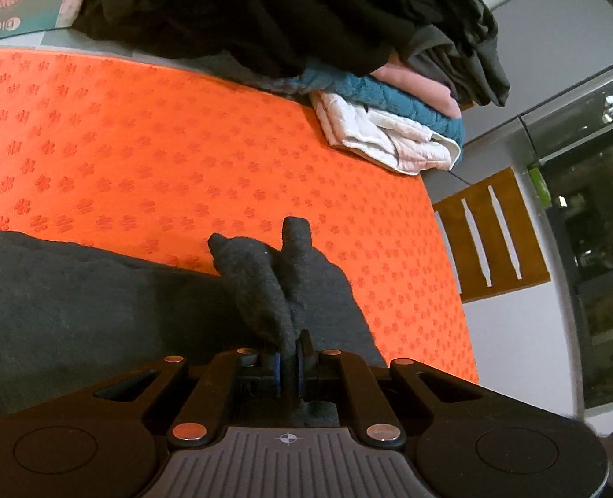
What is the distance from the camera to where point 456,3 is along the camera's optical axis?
0.287 meters

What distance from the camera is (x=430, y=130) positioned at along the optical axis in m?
0.441

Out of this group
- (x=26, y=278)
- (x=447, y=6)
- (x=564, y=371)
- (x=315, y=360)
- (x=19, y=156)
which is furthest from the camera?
(x=564, y=371)

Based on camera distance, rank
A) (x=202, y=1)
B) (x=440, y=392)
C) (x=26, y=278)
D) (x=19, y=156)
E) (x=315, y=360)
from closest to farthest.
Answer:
(x=440, y=392), (x=315, y=360), (x=26, y=278), (x=19, y=156), (x=202, y=1)

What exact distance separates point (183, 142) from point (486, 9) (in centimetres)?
41.3

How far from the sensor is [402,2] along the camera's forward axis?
235 mm

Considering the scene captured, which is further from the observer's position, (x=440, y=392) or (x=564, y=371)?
(x=564, y=371)

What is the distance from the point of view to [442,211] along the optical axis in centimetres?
116.1

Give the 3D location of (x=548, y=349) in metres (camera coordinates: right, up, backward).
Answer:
(1.341, -0.544, -1.398)

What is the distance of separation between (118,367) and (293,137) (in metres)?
0.294

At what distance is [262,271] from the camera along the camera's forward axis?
148 millimetres

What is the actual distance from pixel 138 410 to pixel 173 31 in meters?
0.305

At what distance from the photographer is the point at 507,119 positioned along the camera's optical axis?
1040 millimetres

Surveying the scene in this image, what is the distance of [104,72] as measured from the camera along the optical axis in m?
0.216

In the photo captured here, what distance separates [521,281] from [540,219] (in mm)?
753

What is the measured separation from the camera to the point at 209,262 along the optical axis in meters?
0.235

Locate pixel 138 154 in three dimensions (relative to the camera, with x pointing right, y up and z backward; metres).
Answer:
(-0.126, 0.072, -0.221)

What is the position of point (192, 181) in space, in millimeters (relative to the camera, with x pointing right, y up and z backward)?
(-90, 53, -247)

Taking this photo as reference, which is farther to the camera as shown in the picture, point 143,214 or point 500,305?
point 500,305

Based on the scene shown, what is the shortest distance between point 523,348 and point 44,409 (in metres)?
2.006

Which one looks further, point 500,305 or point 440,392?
point 500,305

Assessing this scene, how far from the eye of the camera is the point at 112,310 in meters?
0.153

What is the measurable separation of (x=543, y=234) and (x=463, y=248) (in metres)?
0.782
